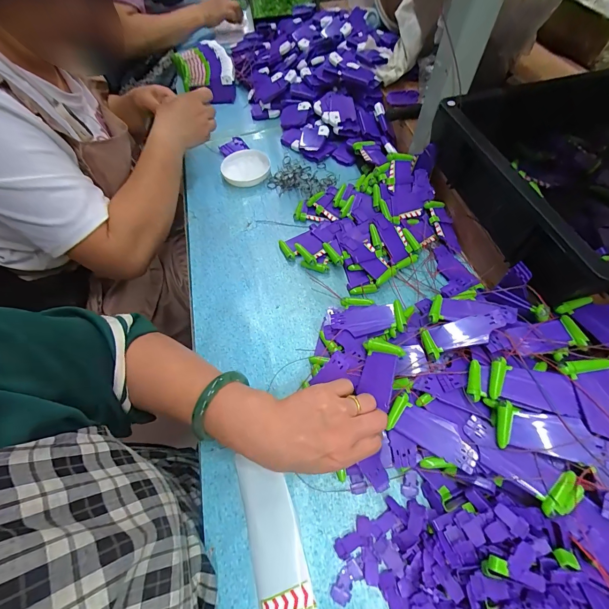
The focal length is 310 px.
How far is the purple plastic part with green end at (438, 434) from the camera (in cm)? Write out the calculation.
Edges: (390, 410), (478, 459)
Physical size: about 10.5 cm
Apparent size = sqrt((478 - 390)^2 + (459 - 410)^2) = 101 px
Depth = focal length * physical size / apparent size = 310 * 10.5 / 101 = 32.2 cm
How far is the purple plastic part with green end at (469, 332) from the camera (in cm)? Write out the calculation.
Edges: (422, 344), (507, 322)
Physical size: about 10.1 cm
Apparent size = sqrt((507 - 422)^2 + (344 - 322)^2) = 88 px
Depth = focal length * physical size / apparent size = 310 * 10.1 / 88 = 35.6 cm
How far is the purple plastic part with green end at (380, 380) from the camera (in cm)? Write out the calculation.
Edges: (398, 346), (380, 409)
Physical size: about 7.4 cm
Apparent size = sqrt((398 - 380)^2 + (409 - 346)^2) = 66 px
Depth = focal length * physical size / apparent size = 310 * 7.4 / 66 = 34.8 cm
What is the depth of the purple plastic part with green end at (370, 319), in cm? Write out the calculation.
Edges: (329, 323), (403, 314)
Physical size: about 9.2 cm
Apparent size = sqrt((403 - 329)^2 + (323 - 314)^2) = 75 px
Depth = focal length * physical size / apparent size = 310 * 9.2 / 75 = 38.0 cm
